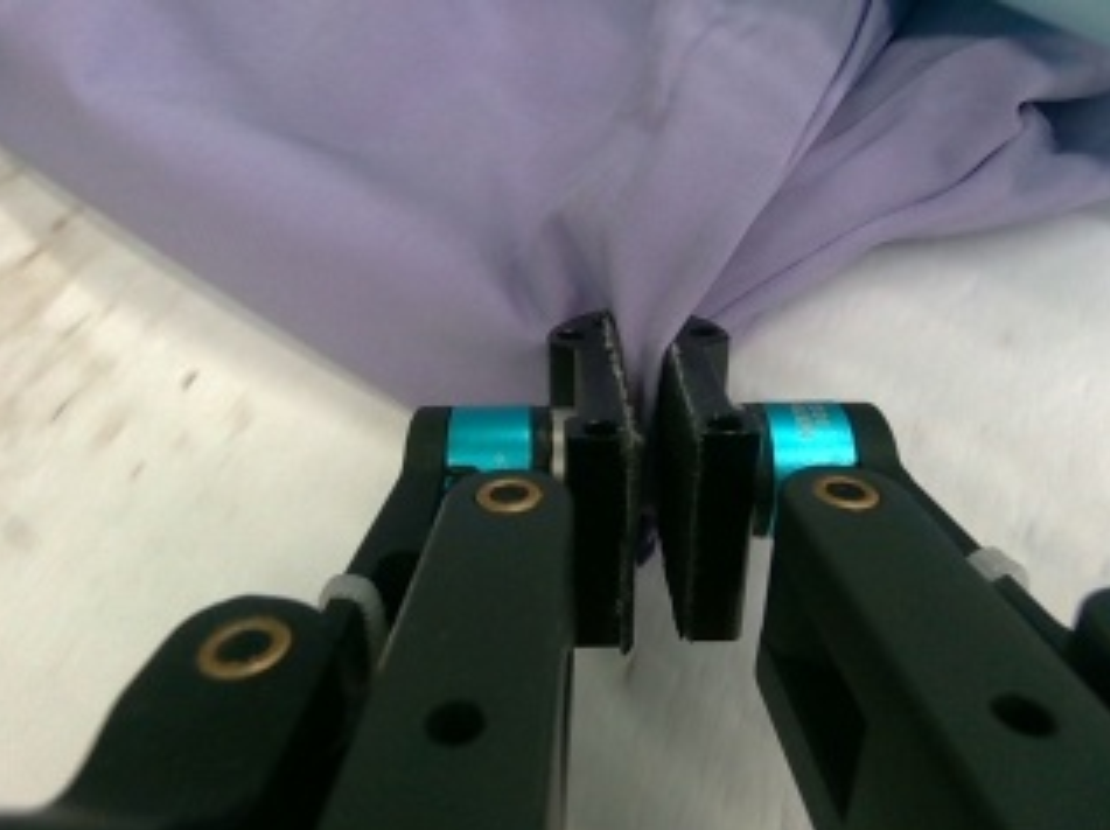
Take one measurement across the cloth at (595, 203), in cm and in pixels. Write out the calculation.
Real size ~ 17.2 cm
Edge pixels: (92, 203), (1087, 203)
Size in the image = 1087 - 92 = 995 px
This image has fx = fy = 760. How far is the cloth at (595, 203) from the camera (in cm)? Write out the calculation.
Depth = focal length * real size / size in the image = 760 * 17.2 / 995 = 13.1 cm
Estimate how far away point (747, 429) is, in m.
0.077
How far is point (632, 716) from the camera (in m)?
0.097
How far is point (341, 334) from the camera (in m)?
0.115
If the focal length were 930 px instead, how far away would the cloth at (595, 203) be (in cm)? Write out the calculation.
Depth = focal length * real size / size in the image = 930 * 17.2 / 995 = 16.1 cm
